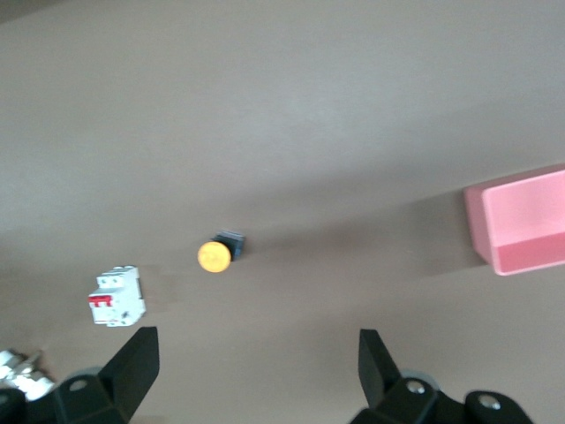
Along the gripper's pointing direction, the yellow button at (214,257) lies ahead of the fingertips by 25.9 cm.
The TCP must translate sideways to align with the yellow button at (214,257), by 7.3 cm left.
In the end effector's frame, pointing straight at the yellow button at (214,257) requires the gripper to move down.
